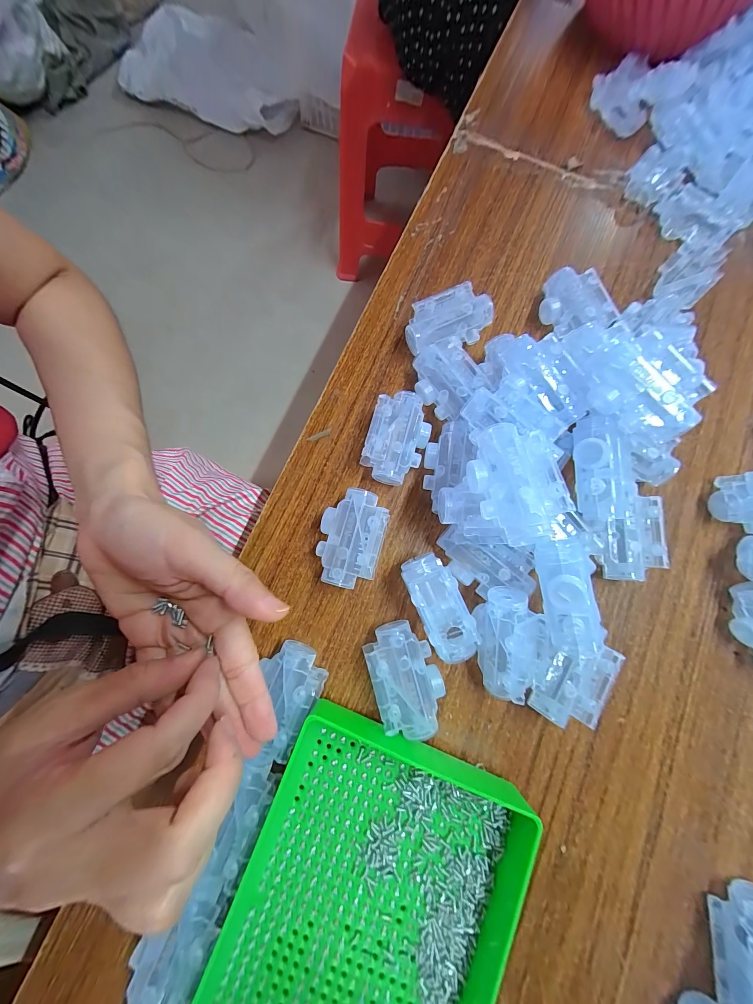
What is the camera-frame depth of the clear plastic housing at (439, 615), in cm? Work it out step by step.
Edges: (418, 556), (465, 661)
Actual size parallel to the image plane ≈ 7.9 cm
Apparent size = √((465 - 418)² + (661 - 556)²) = 115 px
Focal length ≈ 330 px
Distance from the camera = focal length × actual size / apparent size = 330 × 7.9 / 115 = 22.7 cm
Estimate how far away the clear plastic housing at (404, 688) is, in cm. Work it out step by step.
Edges: (390, 622), (424, 741)
Actual size parallel to the image plane ≈ 8.5 cm
Apparent size = √((424 - 390)² + (741 - 622)²) = 124 px
Distance from the camera = focal length × actual size / apparent size = 330 × 8.5 / 124 = 22.6 cm
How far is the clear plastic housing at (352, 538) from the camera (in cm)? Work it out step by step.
Edges: (362, 489), (337, 587)
Actual size parallel to the image plane ≈ 7.4 cm
Apparent size = √((362 - 337)² + (587 - 489)²) = 101 px
Distance from the camera = focal length × actual size / apparent size = 330 × 7.4 / 101 = 24.2 cm
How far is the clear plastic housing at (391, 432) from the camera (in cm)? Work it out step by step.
Edges: (411, 392), (384, 484)
Actual size parallel to the image plane ≈ 7.5 cm
Apparent size = √((411 - 384)² + (484 - 392)²) = 96 px
Distance from the camera = focal length × actual size / apparent size = 330 × 7.5 / 96 = 25.8 cm
